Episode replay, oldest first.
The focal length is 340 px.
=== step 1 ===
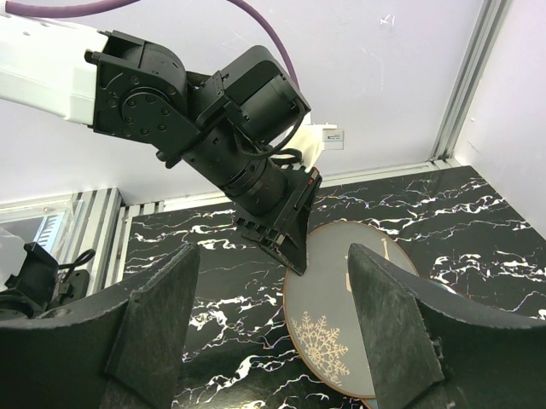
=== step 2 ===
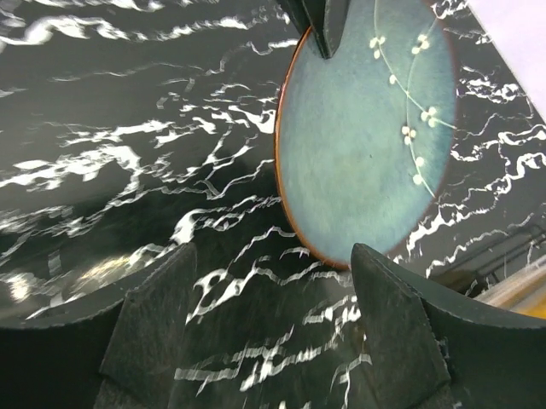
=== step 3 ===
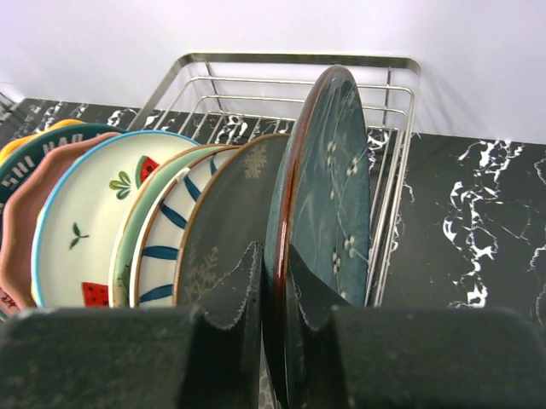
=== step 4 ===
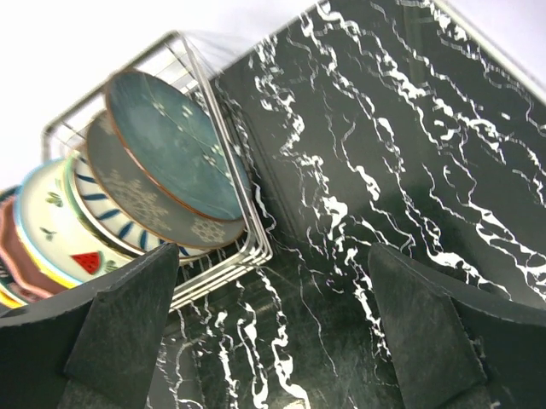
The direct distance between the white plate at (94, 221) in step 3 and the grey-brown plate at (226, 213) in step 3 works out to 12cm.
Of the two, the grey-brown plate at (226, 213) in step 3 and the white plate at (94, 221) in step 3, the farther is the white plate.
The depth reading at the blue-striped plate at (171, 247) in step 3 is 22cm.
